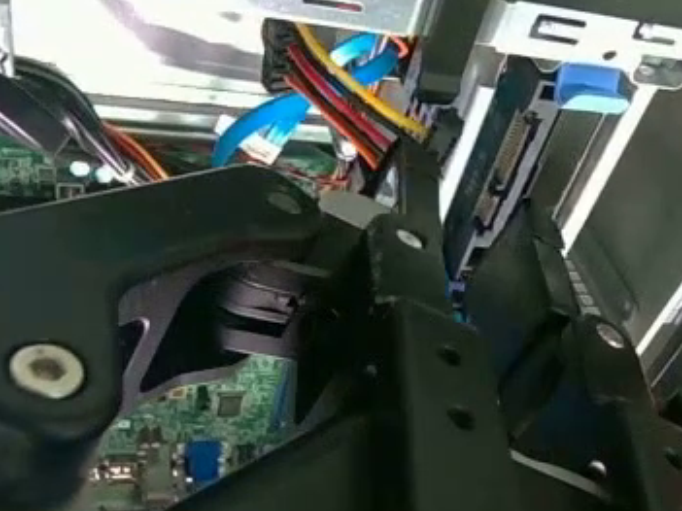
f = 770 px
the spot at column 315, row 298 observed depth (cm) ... 12.0
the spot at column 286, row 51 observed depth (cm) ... 17.6
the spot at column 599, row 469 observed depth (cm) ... 9.8
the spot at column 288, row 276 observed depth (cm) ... 11.7
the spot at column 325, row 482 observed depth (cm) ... 7.8
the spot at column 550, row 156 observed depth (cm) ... 20.0
